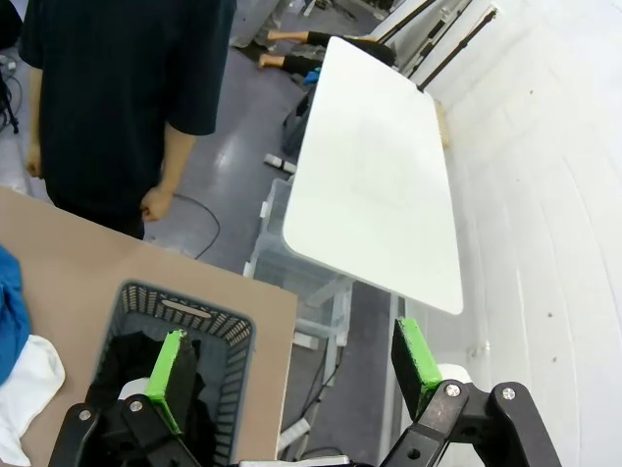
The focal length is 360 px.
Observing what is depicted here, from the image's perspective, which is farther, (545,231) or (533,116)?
(533,116)

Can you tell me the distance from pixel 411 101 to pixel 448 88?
116.3 cm

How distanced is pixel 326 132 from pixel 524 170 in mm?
1059

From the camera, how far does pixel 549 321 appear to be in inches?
43.37

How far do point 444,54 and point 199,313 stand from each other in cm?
275.8

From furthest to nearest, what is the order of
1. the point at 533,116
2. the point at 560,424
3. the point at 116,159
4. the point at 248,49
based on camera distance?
the point at 248,49, the point at 533,116, the point at 560,424, the point at 116,159

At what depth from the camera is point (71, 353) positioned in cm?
47.7

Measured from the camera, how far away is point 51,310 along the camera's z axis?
0.491 m

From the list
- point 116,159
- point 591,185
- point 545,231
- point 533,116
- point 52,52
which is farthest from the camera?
point 533,116

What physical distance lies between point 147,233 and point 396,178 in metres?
1.142

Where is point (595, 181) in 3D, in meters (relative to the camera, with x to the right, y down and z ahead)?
(1.126, -0.217, 1.078)

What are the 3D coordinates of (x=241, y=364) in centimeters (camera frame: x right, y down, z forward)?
(-10.8, 20.3, 52.0)

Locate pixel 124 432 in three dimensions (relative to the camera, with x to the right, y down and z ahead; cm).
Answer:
(-5.4, 5.7, 8.1)

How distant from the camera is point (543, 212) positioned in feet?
4.274

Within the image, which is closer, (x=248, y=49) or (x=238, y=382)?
(x=238, y=382)

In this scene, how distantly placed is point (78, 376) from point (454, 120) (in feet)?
7.808

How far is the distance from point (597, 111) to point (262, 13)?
2264 millimetres

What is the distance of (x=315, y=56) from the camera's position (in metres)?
2.655

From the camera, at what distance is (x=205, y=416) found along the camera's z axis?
19.83 inches

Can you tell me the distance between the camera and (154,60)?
510mm

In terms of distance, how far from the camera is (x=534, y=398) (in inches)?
40.12

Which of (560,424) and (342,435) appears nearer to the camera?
(560,424)

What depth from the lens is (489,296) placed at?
4.743 ft
